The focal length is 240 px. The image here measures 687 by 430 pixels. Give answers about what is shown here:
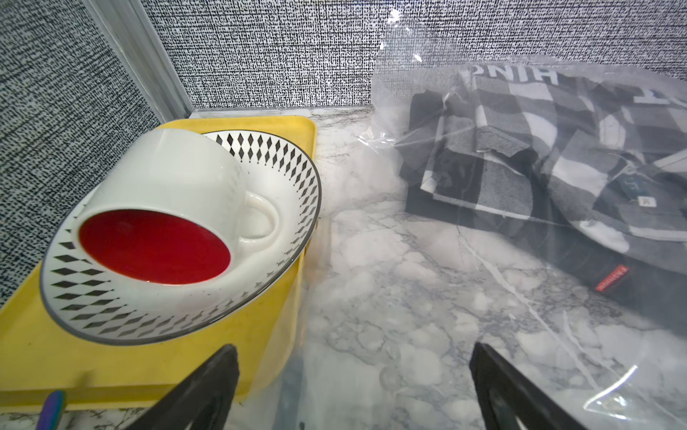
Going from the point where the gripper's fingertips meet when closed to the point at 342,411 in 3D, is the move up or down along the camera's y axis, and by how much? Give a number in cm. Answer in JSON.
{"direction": "down", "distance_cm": 6.1}

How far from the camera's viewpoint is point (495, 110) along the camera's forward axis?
22.7cm

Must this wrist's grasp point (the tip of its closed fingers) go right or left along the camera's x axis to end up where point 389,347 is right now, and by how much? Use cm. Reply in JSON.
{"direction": "right", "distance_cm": 2.7}

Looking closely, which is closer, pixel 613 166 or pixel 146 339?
pixel 146 339

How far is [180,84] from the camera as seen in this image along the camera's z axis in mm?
380

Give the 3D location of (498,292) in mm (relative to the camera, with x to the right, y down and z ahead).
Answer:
(117, 55, 191)

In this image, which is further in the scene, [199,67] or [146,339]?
[199,67]

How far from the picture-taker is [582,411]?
14.6 cm

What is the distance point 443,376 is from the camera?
0.520ft

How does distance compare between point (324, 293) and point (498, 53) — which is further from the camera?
point (498, 53)

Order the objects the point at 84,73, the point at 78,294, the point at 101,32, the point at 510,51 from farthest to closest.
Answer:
the point at 510,51 > the point at 101,32 > the point at 84,73 > the point at 78,294

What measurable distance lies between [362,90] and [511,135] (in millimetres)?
259

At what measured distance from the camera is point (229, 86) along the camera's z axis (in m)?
0.386

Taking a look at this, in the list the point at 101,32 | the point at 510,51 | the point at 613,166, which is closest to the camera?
the point at 613,166

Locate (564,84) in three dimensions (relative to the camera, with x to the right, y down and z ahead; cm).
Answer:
(23.4, -13.9, 26.2)

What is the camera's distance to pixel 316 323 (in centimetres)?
17.8

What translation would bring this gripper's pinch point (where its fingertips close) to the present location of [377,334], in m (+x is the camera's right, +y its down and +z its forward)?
(0.019, 0.028, 0.078)

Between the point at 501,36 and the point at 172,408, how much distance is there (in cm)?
49.9

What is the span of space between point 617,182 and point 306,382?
0.903ft

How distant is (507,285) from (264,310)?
0.193m

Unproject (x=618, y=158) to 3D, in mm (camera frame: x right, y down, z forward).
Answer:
(230, -49, 205)

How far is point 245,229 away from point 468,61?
15.78 inches

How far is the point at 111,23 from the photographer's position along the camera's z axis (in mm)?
307

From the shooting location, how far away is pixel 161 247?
16.3cm

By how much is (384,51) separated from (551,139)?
26.1 centimetres

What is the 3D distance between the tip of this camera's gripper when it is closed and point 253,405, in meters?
0.100

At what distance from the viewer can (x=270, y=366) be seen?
0.161 metres
